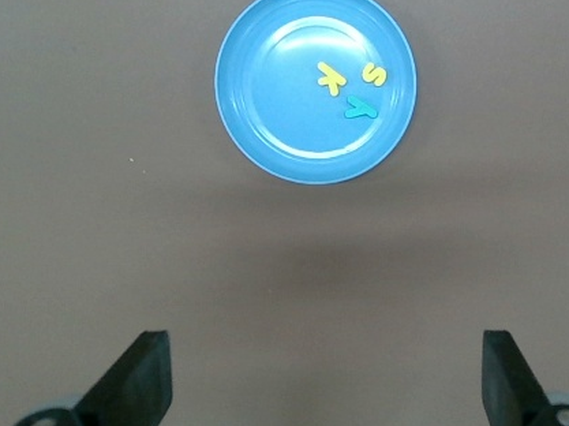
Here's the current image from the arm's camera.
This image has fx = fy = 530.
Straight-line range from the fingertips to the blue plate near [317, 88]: 391 millimeters.
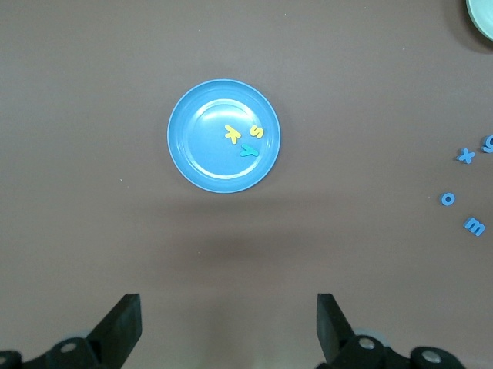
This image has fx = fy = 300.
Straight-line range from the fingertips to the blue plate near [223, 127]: 409 millimeters.
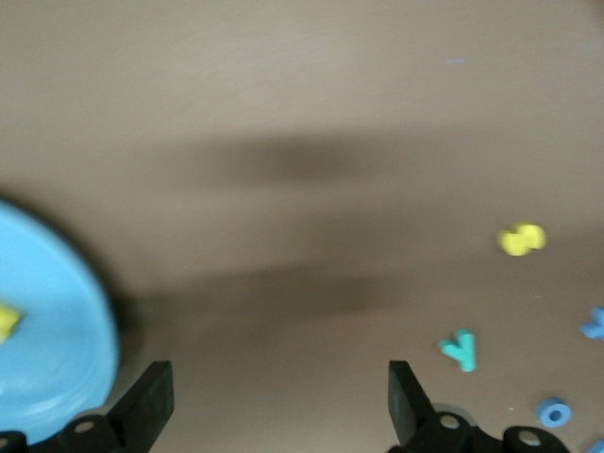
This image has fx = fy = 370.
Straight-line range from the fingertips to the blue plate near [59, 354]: 185 millimeters.
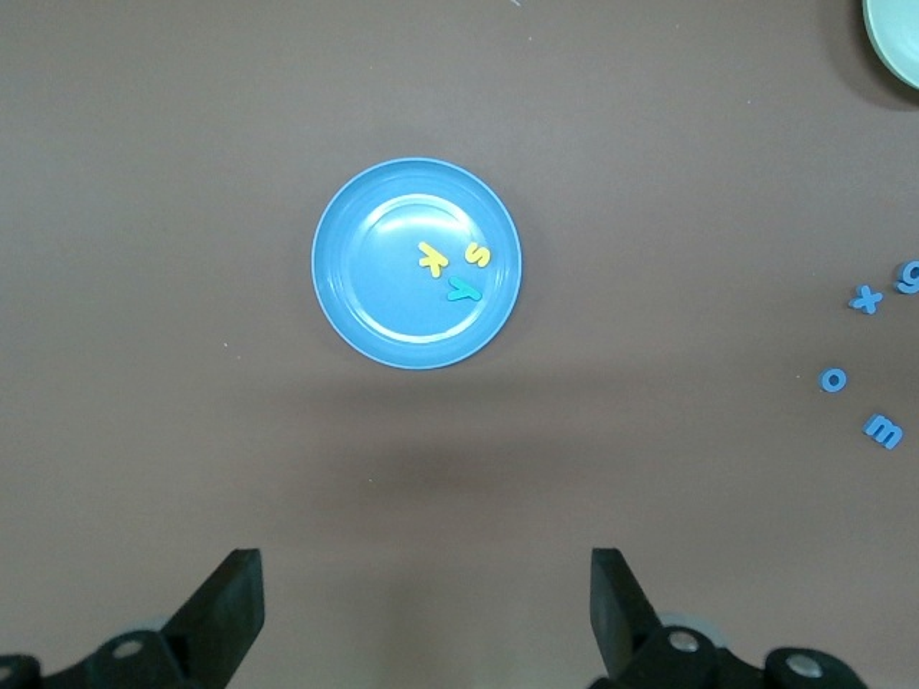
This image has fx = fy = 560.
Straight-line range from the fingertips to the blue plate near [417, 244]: 408 millimeters.
